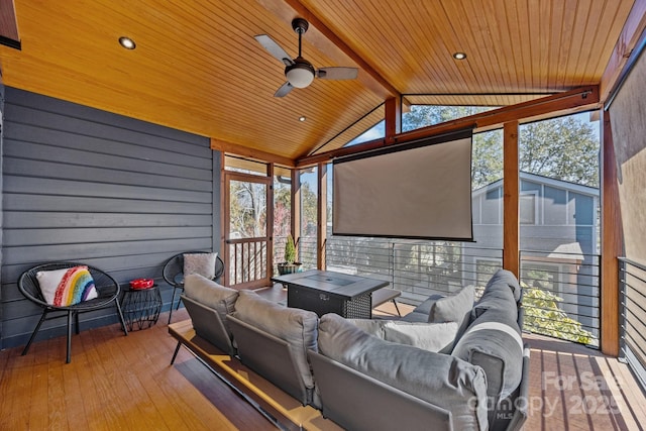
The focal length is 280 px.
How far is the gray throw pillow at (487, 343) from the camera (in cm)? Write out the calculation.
Edges: (465, 331), (520, 382)
True size ≈ 31.2 cm
Apparent size = √((520 − 465)² + (382 − 331)²) = 75 px
Depth = focal length × true size / apparent size = 280 × 31.2 / 75 = 116.5 cm
